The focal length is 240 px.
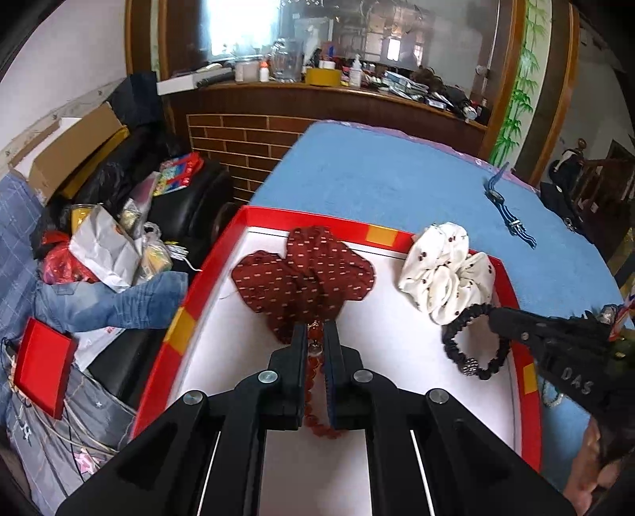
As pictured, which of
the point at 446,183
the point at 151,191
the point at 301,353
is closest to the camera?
the point at 301,353

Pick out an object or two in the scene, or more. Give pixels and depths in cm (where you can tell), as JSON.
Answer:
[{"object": "red-rimmed white tray", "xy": [222, 254], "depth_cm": 18.2}, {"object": "black braided bracelet", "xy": [472, 349]}, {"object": "white dotted scrunchie", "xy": [445, 270], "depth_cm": 17.0}, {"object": "red bead bracelet", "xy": [314, 401]}, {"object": "striped-band watch", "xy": [495, 196]}, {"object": "dark red dotted scrunchie", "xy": [306, 274], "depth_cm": 16.6}]

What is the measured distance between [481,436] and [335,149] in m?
0.444

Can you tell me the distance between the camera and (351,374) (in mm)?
81

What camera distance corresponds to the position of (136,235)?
2.035 feet

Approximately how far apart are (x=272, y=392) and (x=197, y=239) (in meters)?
0.780

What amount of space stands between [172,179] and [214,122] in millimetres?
266

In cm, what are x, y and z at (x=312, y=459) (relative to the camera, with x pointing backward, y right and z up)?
(-10.7, -0.2, -11.0)

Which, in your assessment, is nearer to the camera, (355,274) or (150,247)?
(355,274)

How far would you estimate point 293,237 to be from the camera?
0.592ft

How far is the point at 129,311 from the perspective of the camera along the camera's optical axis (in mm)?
478

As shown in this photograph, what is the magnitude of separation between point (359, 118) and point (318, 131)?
0.245m

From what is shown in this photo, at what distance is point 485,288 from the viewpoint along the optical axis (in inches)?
6.46

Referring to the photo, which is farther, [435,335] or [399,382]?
[435,335]

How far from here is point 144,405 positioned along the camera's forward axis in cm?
9.3

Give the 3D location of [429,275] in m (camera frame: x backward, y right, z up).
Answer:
(-0.170, 0.085, -0.008)

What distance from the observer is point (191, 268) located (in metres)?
0.671

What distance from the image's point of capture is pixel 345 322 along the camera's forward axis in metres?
0.171
